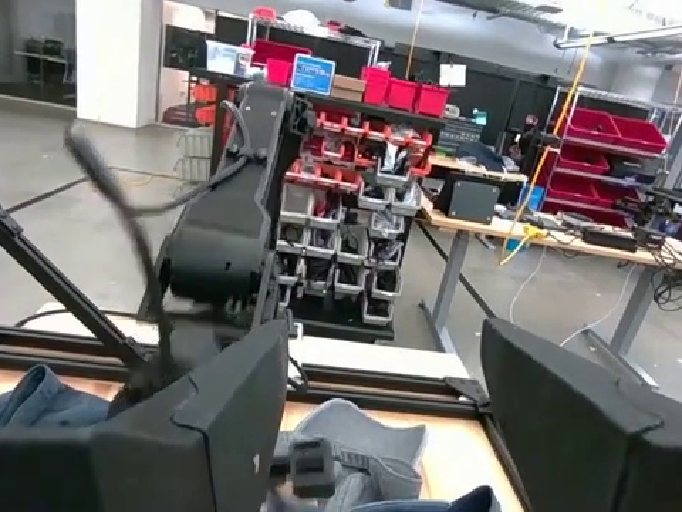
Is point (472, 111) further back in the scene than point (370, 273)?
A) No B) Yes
B) Yes
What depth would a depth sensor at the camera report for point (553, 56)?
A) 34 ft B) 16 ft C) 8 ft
B) 16 ft
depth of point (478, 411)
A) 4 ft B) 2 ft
B) 2 ft
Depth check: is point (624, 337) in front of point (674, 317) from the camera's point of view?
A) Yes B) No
A) Yes
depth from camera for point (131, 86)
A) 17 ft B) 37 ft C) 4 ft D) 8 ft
A) 17 ft
